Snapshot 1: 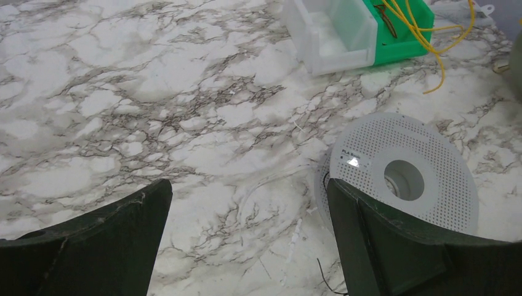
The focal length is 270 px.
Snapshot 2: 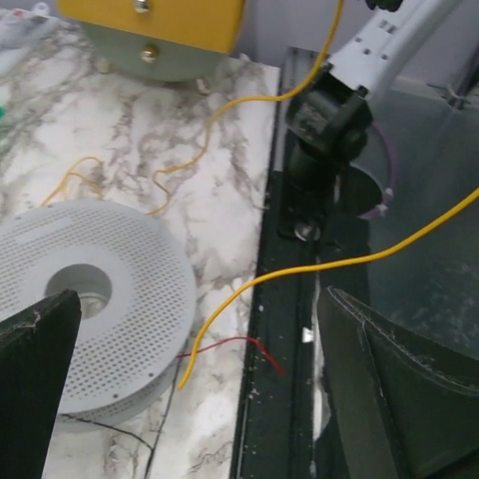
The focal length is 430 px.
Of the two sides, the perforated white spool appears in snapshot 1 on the right.
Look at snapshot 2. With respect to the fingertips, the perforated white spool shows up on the left side of the frame.
